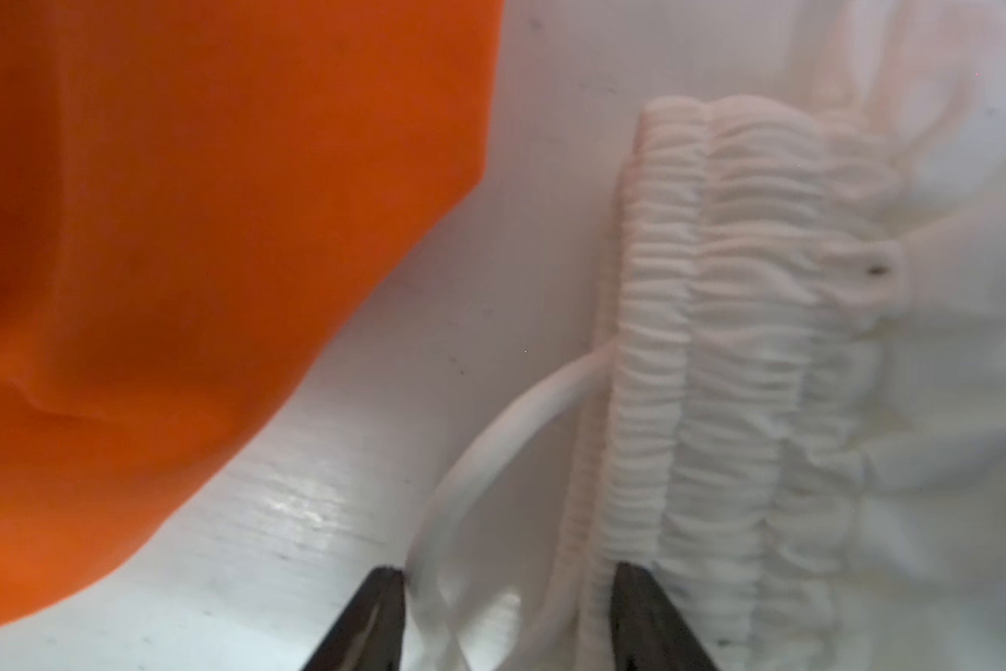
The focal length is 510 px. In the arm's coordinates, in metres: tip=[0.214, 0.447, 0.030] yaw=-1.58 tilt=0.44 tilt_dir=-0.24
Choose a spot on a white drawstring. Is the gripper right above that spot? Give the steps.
White drawstring: pixel (579, 378)
Spot straight below the gripper: (493, 552)
Gap right in the picture ≈ 0.017 m
Gap up in the picture ≈ 0.036 m
Picture right, in the arm's axes = (cos(yaw), sin(yaw)) = (cos(-1.58), sin(-1.58)) = (-0.009, -1.000)
Picture up, in the arm's axes = (-sin(yaw), cos(yaw)) = (1.000, -0.009)
Move = gap right × picture right + gap up × picture up = 0.017 × (-0.009, -1.000) + 0.036 × (1.000, -0.009) = (0.036, -0.017) m
Target = tip + move = (0.214, 0.447) + (0.036, -0.017) = (0.250, 0.430) m
Distance to move = √(0.036² + (-0.017)²) = 0.040 m
Lined up (within 0.02 m)? 0.040 ≥ 0.02, so no
